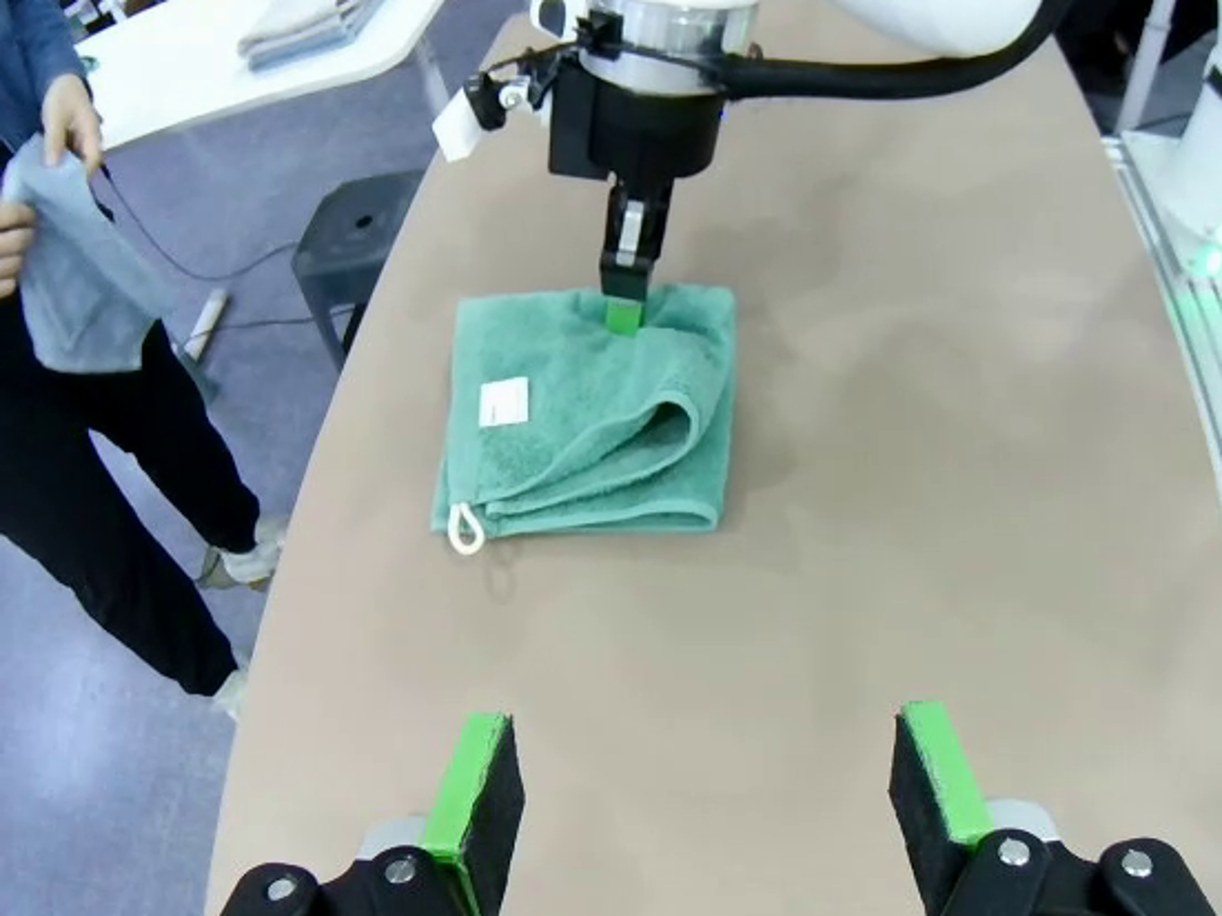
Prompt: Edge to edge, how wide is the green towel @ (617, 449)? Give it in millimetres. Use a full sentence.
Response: The physical width of the green towel @ (617, 449) comes out to 176 mm.

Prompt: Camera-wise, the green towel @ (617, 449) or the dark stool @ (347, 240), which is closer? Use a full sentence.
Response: Comparing the green towel @ (617, 449) with the dark stool @ (347, 240), the nearer to the camera is the green towel.

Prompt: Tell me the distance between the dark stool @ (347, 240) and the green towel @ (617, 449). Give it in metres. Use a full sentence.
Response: The straight-line distance between the dark stool @ (347, 240) and the green towel @ (617, 449) is 1.128 m.

